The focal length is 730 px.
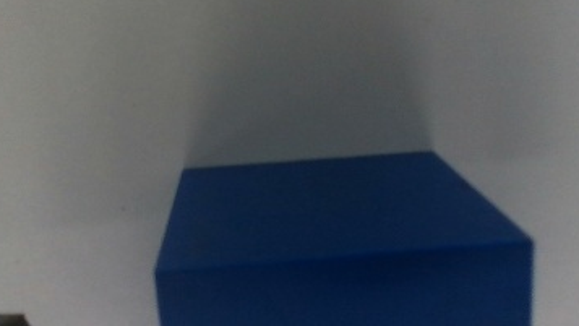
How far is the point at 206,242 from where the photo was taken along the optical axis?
0.116 metres

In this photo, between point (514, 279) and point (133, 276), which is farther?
point (133, 276)

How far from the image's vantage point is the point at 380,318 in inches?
4.35

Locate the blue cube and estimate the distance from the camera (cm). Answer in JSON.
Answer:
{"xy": [341, 310], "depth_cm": 11.0}

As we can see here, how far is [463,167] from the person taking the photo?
0.508 feet

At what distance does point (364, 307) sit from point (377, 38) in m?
0.060

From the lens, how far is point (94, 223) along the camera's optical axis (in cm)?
15.3

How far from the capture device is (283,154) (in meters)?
0.153

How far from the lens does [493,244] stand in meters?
0.110

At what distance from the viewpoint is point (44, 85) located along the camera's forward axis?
0.472 ft

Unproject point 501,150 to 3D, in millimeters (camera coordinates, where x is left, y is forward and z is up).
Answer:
(-44, 154, 3)

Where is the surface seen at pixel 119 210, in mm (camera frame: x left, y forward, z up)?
(35, 152, -10)

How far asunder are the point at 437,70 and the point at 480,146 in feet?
0.063

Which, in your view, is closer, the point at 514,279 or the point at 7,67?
the point at 514,279

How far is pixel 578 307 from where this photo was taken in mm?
167

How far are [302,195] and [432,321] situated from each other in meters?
0.036

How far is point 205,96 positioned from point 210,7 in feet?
0.057
